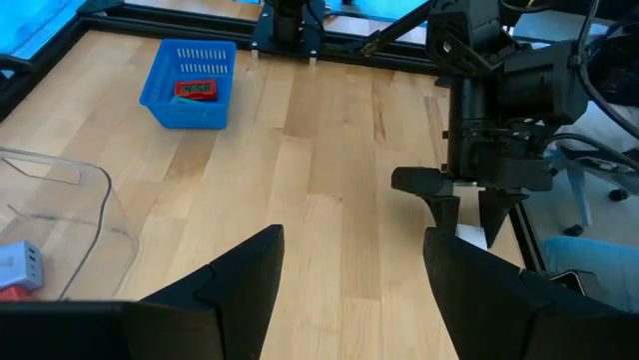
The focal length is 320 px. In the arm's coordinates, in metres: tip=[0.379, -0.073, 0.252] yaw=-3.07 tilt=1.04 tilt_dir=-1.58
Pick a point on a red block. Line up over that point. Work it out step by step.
Red block: at (18, 293)
Going straight down, the gripper lands: below the picture
Offset right in the picture ~ -0.263 m
Offset up in the picture ~ 0.053 m
Picture right, in the arm's axes = (cos(yaw), sin(yaw)) = (cos(-3.07), sin(-3.07)) = (-0.997, -0.072)
Picture up, in the arm's axes = (-sin(yaw), cos(yaw)) = (0.072, -0.997)
Move = offset right * picture right + offset up * picture up = -0.263 * (-0.997, -0.072) + 0.053 * (0.072, -0.997) = (0.266, -0.034) m
Target = tip + move = (0.379, -0.073) + (0.266, -0.034) = (0.645, -0.107) m
Distance to move = sqrt(0.266**2 + (-0.034)**2) = 0.268 m
Lined up already (within 0.02 m)? 0.268 >= 0.02, so no
